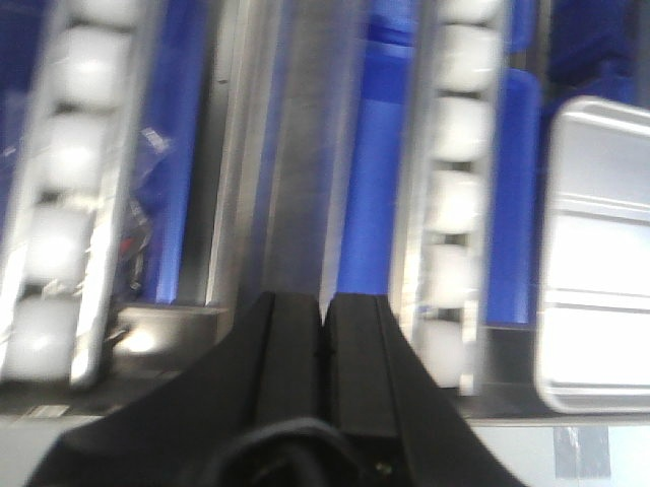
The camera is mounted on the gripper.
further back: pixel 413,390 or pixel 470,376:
pixel 470,376
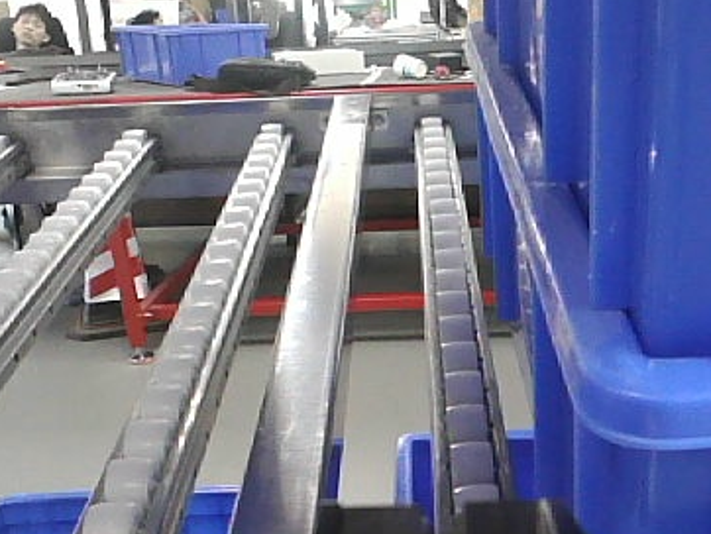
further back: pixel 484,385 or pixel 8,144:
pixel 8,144
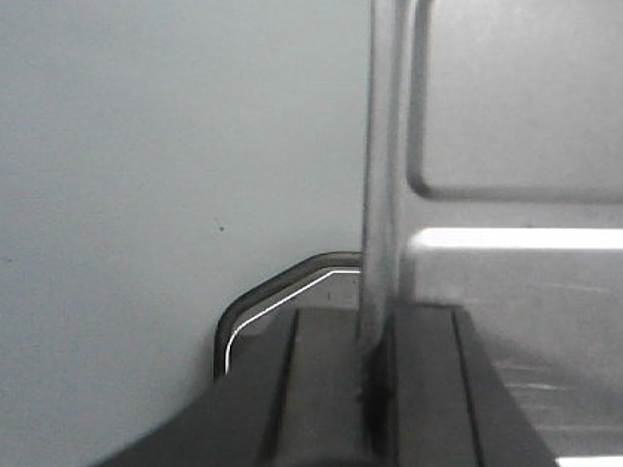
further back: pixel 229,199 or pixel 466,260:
pixel 229,199
